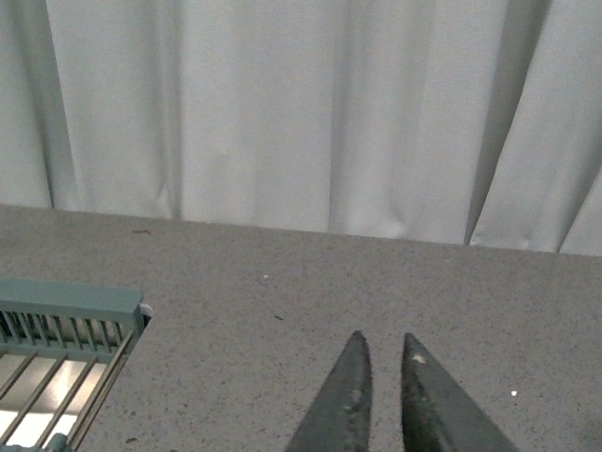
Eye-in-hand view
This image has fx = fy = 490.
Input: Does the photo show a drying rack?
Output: Yes
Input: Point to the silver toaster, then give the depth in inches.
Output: I can't find the silver toaster in this picture.
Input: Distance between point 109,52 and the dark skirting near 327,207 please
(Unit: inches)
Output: I can't spot any dark skirting.
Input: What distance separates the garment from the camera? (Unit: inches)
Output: No garment in view, so I can't say.
